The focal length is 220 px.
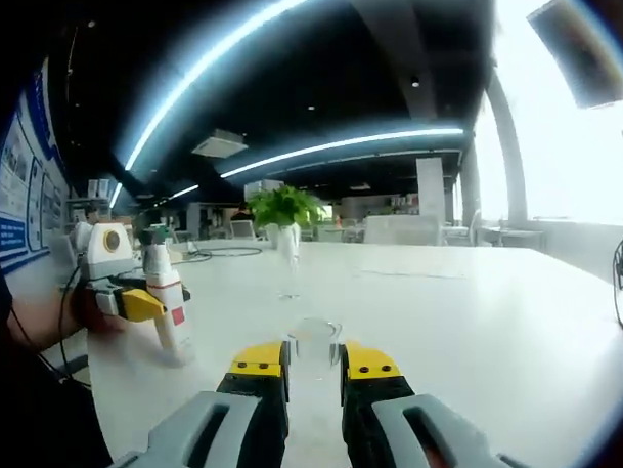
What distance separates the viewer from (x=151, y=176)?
4335 mm

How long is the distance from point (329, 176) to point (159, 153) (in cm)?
410.3

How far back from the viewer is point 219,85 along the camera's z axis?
7.204ft

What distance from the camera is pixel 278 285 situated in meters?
0.453

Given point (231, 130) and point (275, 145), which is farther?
point (275, 145)

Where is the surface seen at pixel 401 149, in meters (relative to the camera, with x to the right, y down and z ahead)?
(2.010, -1.940, 4.358)

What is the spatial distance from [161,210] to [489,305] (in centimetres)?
655.9

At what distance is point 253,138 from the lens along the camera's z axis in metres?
3.782

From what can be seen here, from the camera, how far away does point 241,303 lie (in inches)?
13.37

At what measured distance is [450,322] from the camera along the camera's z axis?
22.2 centimetres

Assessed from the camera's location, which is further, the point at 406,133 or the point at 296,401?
the point at 406,133

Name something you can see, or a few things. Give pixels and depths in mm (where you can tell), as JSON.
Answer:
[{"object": "white table", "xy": [476, 336], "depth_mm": 172}, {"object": "potted plant", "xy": [281, 208], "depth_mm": 965}, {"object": "clear cover", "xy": [313, 347]}]

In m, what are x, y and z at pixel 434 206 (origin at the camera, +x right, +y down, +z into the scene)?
(3.056, -0.714, 4.799)

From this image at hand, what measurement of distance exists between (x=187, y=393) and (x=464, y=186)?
5773 mm

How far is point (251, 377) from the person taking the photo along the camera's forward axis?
65 millimetres

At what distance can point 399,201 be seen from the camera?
5.153 m

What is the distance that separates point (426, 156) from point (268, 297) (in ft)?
18.107
